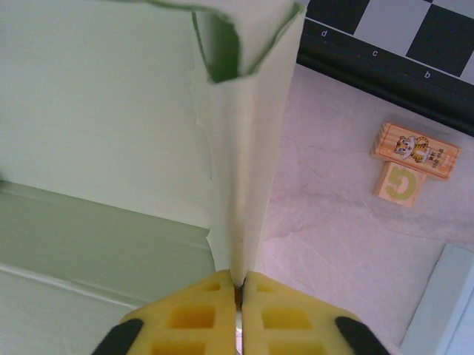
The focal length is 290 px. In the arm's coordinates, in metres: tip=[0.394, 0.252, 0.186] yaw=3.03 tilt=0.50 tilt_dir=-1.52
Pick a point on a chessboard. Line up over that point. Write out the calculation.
Chessboard: pixel (404, 51)
Going straight down, the gripper lands at: (253, 223)
Error right in the picture ≈ 0.110 m
Error up in the picture ≈ 0.129 m
Picture right, in the arm's axes = (cos(yaw), sin(yaw)) = (cos(3.03), sin(3.03)) = (-0.994, 0.111)
Picture up, in the arm's axes = (-sin(yaw), cos(yaw)) = (-0.111, -0.994)
Move = error right · picture right + error up · picture up = 0.110 · (-0.994, 0.111) + 0.129 · (-0.111, -0.994) = (-0.124, -0.116) m
Target = tip + move = (0.394, 0.252) + (-0.124, -0.116) = (0.270, 0.136) m
Distance to move = √((-0.124)² + (-0.116)²) = 0.170 m
Lined up to begin with (within 0.02 m)? 0.170 ≥ 0.02, so no
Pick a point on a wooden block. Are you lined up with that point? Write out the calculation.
Wooden block: pixel (430, 155)
Going straight down, the gripper lands at: (253, 223)
Error right in the picture ≈ 0.142 m
Error up in the picture ≈ 0.056 m
Picture right, in the arm's axes = (cos(yaw), sin(yaw)) = (cos(3.03), sin(3.03)) = (-0.994, 0.111)
Picture up, in the arm's axes = (-sin(yaw), cos(yaw)) = (-0.111, -0.994)
Move = error right · picture right + error up · picture up = 0.142 · (-0.994, 0.111) + 0.056 · (-0.111, -0.994) = (-0.147, -0.040) m
Target = tip + move = (0.394, 0.252) + (-0.147, -0.040) = (0.247, 0.212) m
Distance to move = √((-0.147)² + (-0.040)²) = 0.152 m
Lined up (within 0.02 m)? 0.152 ≥ 0.02, so no
